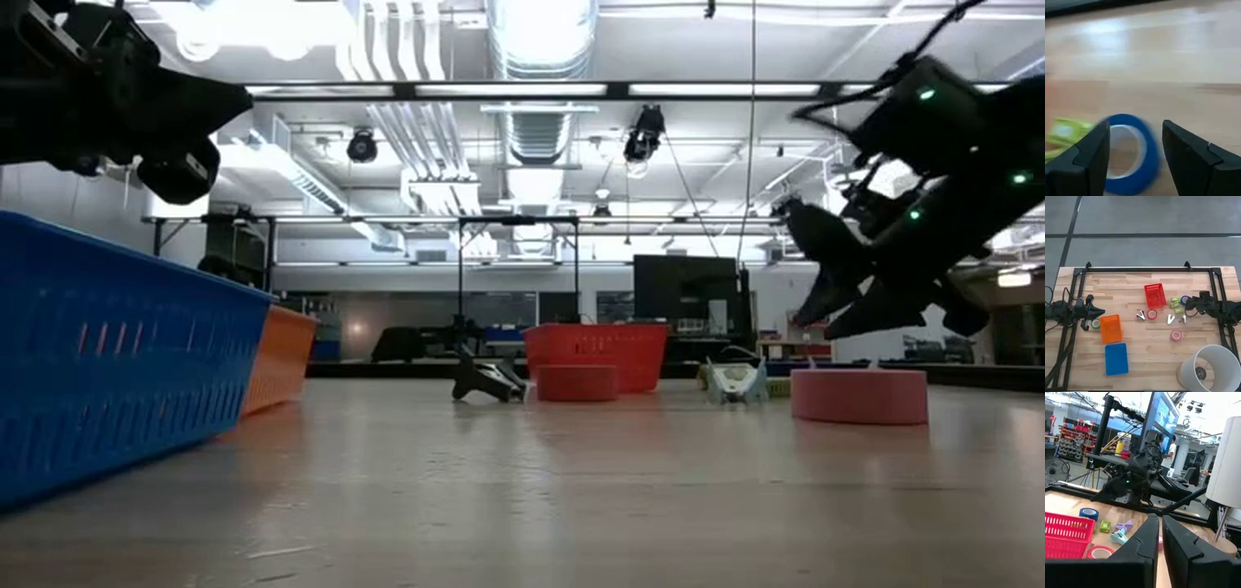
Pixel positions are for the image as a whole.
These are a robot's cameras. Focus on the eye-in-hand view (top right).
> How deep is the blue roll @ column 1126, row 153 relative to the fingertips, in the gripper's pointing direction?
About 1.5 inches.
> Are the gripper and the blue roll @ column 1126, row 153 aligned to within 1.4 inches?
No.
